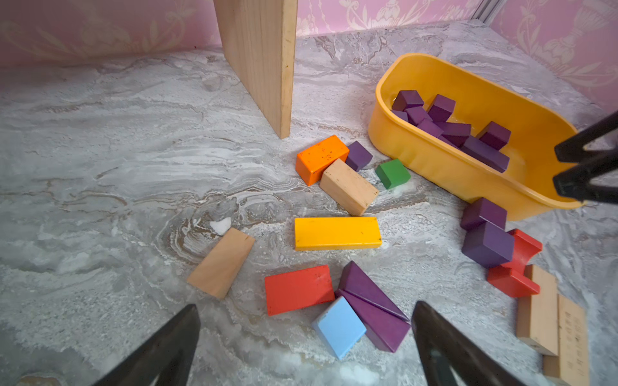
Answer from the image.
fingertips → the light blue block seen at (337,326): 3.7 inches.
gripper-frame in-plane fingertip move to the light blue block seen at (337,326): Right 1.0 inches / down 3.1 inches.
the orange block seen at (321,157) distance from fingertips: 7.1 inches.
